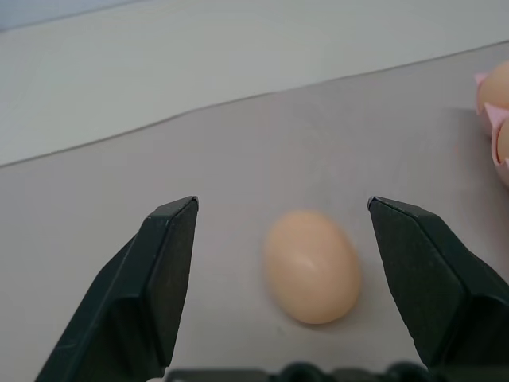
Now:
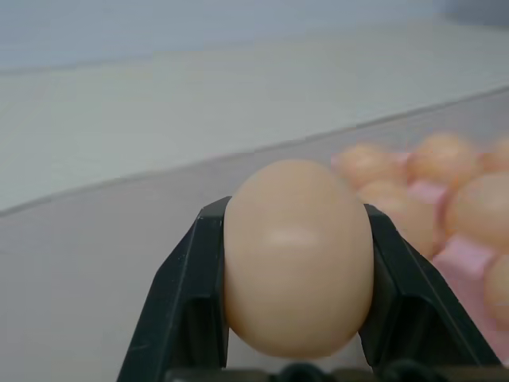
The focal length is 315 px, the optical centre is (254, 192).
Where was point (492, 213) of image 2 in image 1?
out of view
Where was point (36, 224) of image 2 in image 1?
[188, 138]
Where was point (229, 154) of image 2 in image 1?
[352, 81]
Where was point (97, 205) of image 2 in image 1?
[235, 125]
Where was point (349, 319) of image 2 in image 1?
on the gripper
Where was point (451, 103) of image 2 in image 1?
out of view
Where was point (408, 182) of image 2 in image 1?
out of view
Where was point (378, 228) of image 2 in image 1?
on the gripper
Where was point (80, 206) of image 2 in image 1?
[221, 125]
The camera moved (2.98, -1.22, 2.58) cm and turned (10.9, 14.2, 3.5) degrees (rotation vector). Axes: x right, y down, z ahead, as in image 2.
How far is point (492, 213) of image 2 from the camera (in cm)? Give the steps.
Same point in image 1: out of view, so can't triangulate
Depth ≈ 13.8 cm
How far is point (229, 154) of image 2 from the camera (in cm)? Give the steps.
Same point in image 1: (352, 81)
Lens distortion: small
Without the rotation = (352, 81) rotated by (-10.9, -14.2, -3.5) degrees = (264, 145)
Disparity in x = 264 − 229 = 35 px
Pixels from centre = 264 − 254 = 10 px
Depth = (focal length × move right − pixels from centre × move ahead) / disparity = (315 × 2.98 − 10 × 2.58) / 35 = (938.7 − 25.8) / 35 = 912.9 / 35 = 26.1 cm
